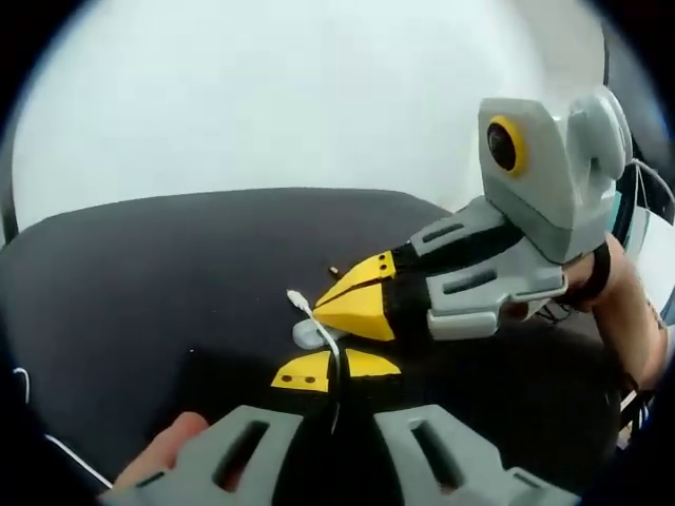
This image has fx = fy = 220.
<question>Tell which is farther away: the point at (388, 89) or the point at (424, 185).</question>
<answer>the point at (424, 185)</answer>
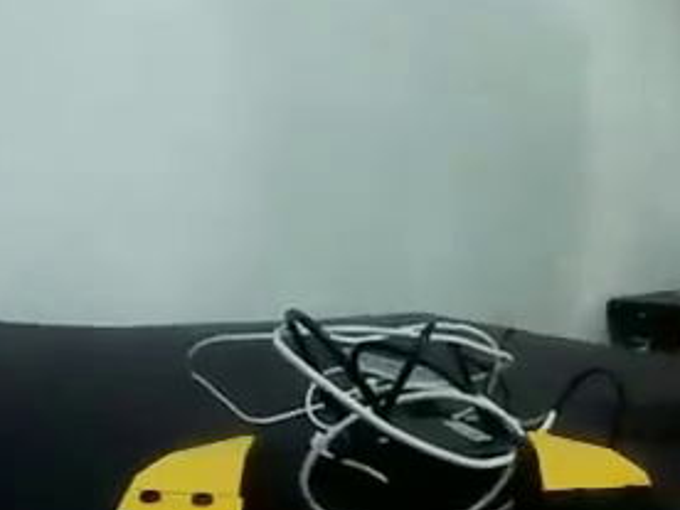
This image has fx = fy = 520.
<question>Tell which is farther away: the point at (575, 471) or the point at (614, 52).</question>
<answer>the point at (614, 52)</answer>
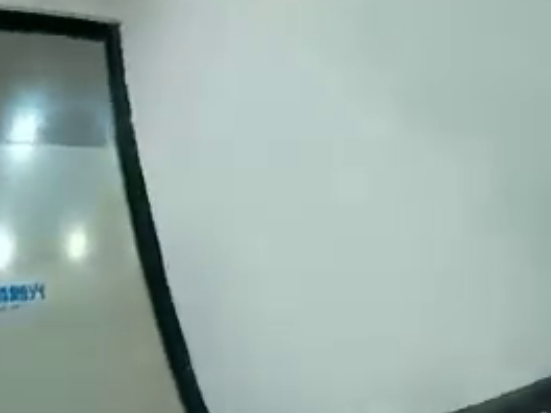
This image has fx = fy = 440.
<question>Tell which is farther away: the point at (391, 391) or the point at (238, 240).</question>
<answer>the point at (238, 240)</answer>
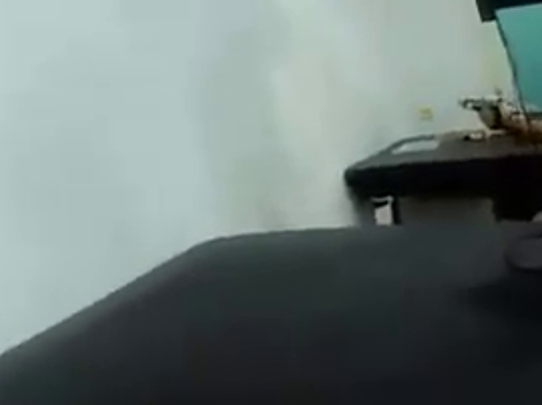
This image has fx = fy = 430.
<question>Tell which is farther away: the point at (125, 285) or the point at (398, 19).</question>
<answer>the point at (398, 19)</answer>
